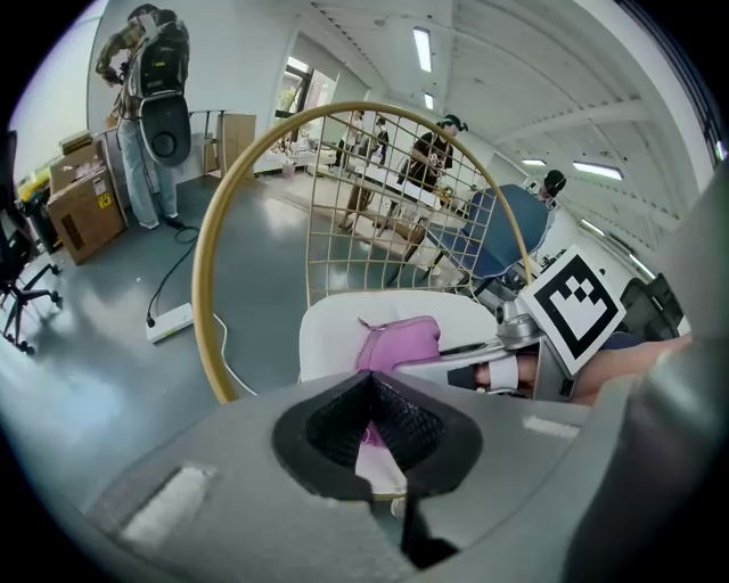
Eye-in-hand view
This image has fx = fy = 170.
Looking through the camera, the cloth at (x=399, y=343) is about 170 mm away.
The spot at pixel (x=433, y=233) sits 706 mm from the camera.
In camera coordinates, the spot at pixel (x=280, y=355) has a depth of 570 mm.
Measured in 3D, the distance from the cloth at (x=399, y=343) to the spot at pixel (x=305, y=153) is 3970 mm.
